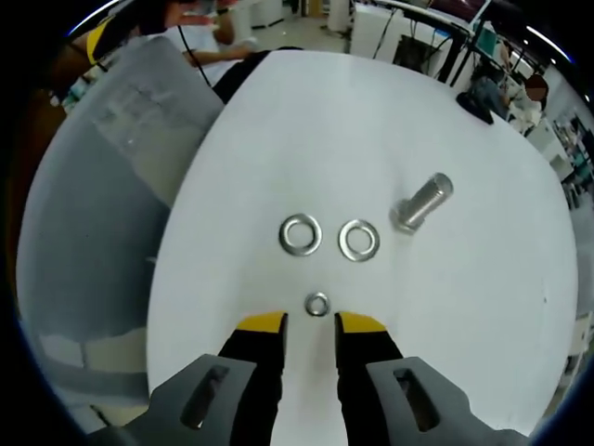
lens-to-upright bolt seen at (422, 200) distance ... 0.12 meters
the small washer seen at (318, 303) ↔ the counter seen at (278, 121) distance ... 0.20 meters
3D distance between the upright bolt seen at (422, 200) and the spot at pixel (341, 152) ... 0.10 meters
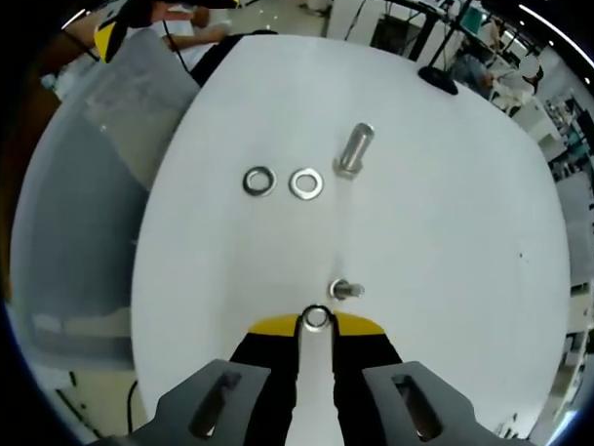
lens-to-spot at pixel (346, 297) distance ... 0.17 meters
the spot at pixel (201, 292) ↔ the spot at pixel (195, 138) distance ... 0.19 meters
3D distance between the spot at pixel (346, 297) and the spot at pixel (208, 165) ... 0.20 meters
